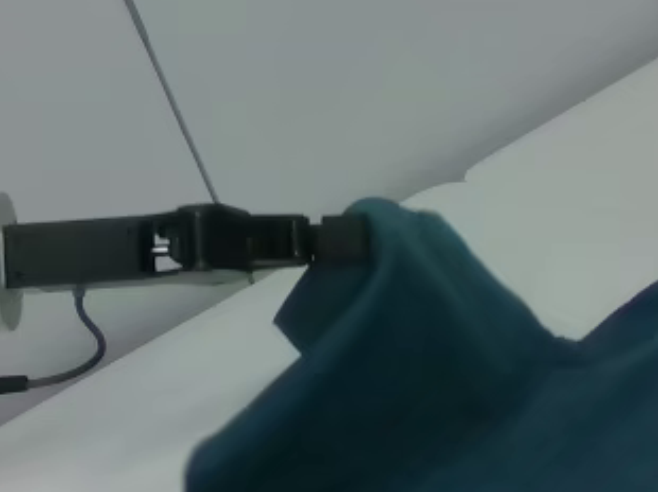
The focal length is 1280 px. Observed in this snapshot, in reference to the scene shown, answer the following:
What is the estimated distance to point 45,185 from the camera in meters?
0.825

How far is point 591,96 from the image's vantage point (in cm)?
94.3

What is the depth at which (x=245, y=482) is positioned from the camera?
561 millimetres

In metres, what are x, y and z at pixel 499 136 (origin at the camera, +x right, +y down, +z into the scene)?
(0.125, -0.081, 0.953)

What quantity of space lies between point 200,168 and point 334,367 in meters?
0.337

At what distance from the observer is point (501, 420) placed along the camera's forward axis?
56.8cm

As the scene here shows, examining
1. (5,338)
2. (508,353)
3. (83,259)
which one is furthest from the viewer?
(5,338)

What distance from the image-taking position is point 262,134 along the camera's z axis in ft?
2.881

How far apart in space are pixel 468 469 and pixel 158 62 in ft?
1.318

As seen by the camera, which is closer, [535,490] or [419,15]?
[535,490]

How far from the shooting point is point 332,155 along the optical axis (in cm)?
90.3

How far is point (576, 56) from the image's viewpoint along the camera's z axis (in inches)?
38.00

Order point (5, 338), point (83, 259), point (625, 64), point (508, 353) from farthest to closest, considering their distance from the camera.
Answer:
point (625, 64), point (5, 338), point (508, 353), point (83, 259)

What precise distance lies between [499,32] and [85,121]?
0.310 meters

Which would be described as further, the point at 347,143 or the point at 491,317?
the point at 347,143

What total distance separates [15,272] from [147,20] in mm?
353

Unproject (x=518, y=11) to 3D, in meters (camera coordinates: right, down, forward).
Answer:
(0.137, -0.170, 0.937)

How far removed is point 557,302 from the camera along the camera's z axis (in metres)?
0.671

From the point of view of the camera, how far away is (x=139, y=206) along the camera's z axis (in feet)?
2.801

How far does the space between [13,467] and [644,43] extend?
1.837 ft

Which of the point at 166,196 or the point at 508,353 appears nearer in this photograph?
the point at 508,353

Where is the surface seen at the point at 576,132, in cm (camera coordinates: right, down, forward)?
(16.9, -7.8, 89.0)

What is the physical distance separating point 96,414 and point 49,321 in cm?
9.8
